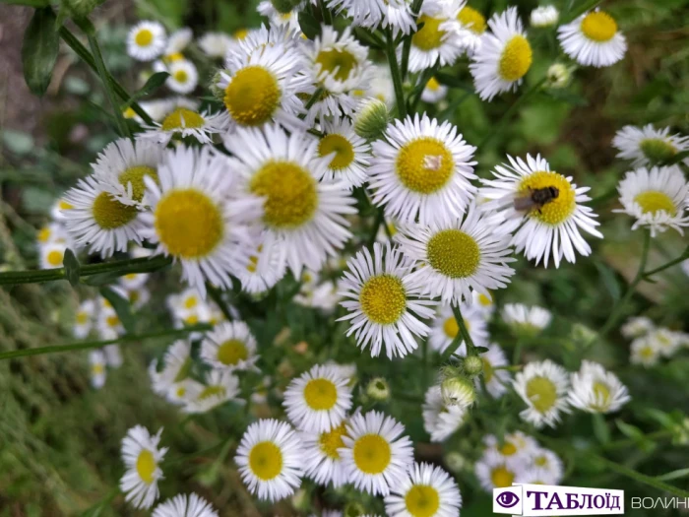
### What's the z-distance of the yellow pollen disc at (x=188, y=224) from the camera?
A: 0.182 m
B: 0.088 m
B

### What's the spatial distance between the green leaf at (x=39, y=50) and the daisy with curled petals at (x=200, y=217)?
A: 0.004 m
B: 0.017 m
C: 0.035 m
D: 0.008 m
C

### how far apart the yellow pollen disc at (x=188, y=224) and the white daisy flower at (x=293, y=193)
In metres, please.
0.013 m.

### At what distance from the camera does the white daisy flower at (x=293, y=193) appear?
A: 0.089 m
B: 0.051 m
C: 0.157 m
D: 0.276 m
A

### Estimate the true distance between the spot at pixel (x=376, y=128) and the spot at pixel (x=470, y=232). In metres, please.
0.022 m.

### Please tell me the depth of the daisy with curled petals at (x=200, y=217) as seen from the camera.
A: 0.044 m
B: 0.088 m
B

